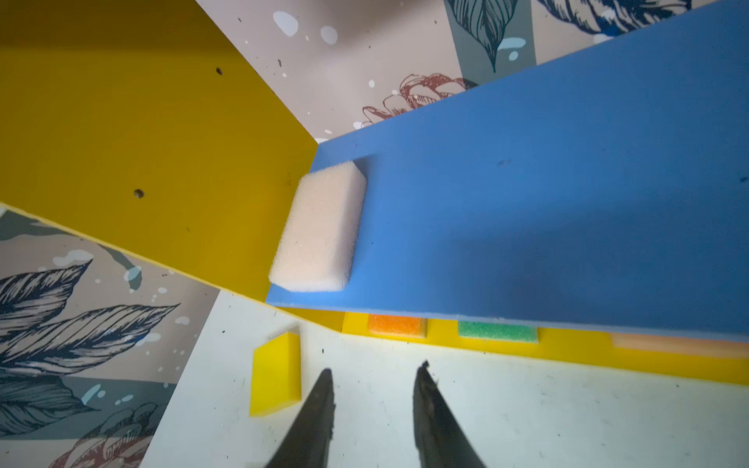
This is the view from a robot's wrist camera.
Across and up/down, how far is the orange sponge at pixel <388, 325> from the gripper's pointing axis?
Right by 0.8 in; down by 5.7 in
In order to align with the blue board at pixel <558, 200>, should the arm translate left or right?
Right
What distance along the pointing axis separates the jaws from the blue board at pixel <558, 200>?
3.6 in
